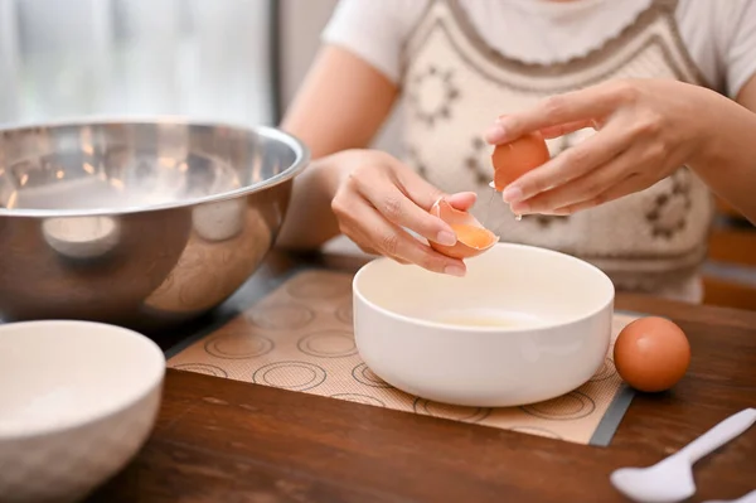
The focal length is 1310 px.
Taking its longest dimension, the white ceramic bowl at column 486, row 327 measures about 156mm.
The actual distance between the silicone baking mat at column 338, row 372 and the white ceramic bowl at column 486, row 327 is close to 102mm.
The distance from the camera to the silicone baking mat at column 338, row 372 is 855mm.
